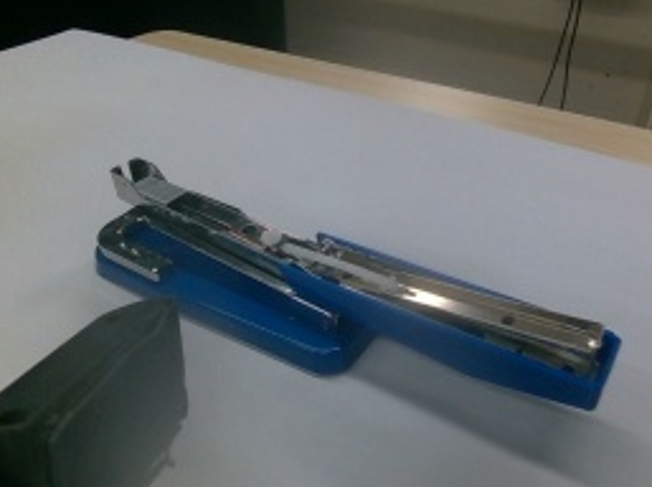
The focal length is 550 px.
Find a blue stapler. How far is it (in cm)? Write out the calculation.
Location: (305, 298)
Edge pixels: (324, 373), (369, 249)
Size in pixels = sqrt((369 - 324)**2 + (373 - 249)**2) = 132 px
Physical size ~ 4.7 cm
Depth = focal length * physical size / size in pixels = 550 * 4.7 / 132 = 19.6 cm
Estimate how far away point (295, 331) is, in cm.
19.9
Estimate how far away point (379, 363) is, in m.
0.20
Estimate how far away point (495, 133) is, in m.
0.35
